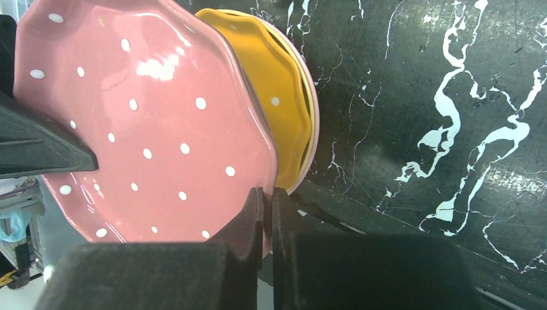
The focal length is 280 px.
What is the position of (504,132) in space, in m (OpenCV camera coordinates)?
(0.166, -0.019, 0.199)

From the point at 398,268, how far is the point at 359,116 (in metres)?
0.232

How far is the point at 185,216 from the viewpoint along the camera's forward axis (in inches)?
7.22

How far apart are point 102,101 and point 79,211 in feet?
0.312

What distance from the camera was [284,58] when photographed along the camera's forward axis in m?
0.228

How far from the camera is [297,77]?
0.228m

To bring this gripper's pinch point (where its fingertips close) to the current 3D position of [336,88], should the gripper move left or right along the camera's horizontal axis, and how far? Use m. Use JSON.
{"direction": "right", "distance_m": 0.058}

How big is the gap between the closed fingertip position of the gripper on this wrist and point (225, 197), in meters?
0.030

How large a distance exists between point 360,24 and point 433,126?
103mm

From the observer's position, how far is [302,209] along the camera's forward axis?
30.8 centimetres

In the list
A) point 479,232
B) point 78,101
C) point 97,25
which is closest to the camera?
point 97,25

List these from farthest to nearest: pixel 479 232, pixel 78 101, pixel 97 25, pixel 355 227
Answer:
pixel 355 227, pixel 479 232, pixel 78 101, pixel 97 25

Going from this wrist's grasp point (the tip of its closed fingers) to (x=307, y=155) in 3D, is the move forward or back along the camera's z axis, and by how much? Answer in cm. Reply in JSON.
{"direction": "forward", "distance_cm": 9.5}

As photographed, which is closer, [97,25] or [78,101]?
[97,25]

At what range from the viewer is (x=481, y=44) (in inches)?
7.64

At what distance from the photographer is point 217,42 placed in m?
0.132

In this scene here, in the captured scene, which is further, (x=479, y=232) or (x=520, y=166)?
(x=479, y=232)

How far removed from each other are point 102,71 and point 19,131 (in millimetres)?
71

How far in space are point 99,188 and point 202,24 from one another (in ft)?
0.511

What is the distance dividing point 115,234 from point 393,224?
23.8 centimetres

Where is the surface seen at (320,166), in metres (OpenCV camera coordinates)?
(0.047, 0.009, 0.279)

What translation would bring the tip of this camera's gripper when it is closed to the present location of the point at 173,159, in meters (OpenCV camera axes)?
(-0.060, -0.018, 0.022)

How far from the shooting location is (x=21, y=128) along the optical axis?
0.181 meters

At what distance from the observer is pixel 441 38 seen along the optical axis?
0.671 feet

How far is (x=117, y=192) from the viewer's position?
206mm

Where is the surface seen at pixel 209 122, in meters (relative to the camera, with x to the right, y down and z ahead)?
(-0.034, -0.019, 0.150)
